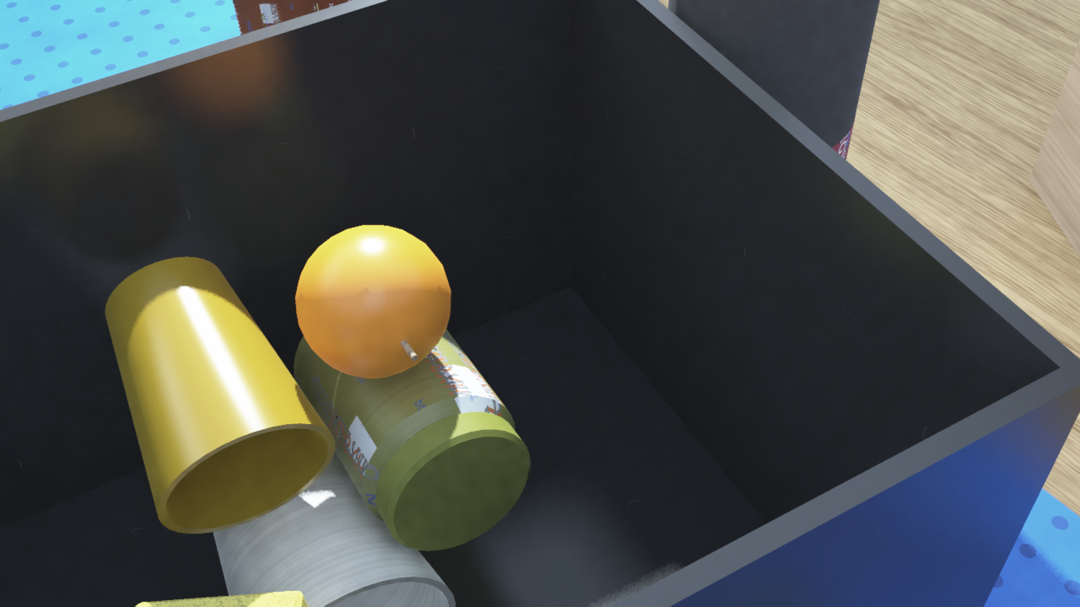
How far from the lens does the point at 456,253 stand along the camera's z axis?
616mm

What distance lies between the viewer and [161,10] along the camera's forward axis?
0.895m

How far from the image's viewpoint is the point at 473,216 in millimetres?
605

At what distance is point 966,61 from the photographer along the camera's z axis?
2261mm

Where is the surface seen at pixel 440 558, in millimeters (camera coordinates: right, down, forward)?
(-47, 120, 561)

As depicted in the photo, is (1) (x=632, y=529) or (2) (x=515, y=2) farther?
(1) (x=632, y=529)

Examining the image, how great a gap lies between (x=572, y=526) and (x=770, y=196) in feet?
0.659

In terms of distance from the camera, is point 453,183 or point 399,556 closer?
point 399,556

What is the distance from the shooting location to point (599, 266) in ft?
2.081

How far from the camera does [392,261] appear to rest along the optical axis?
17.56 inches

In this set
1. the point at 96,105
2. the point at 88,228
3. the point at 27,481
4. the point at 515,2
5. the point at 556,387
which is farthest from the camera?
the point at 556,387

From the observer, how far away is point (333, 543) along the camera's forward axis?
0.471 m

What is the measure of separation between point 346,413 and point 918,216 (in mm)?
1650

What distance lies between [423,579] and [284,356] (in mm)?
174

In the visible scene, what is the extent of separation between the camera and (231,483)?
19.19 inches

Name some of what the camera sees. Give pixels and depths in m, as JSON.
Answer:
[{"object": "cup", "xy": [210, 400], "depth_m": 0.437}]

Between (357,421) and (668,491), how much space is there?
0.584 feet

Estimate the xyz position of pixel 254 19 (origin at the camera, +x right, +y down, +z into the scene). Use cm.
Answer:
(-15.2, -15.1, 63.3)
